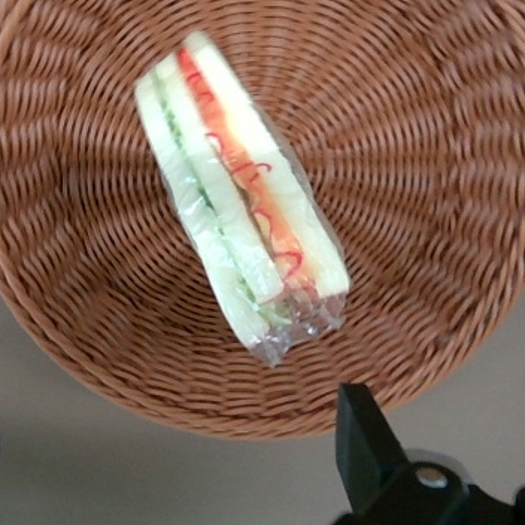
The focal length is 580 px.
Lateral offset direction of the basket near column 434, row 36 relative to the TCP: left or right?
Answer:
right
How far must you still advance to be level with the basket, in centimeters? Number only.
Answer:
15.4
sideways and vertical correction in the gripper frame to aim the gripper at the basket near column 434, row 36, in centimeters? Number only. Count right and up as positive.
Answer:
[12.7, 11.6]
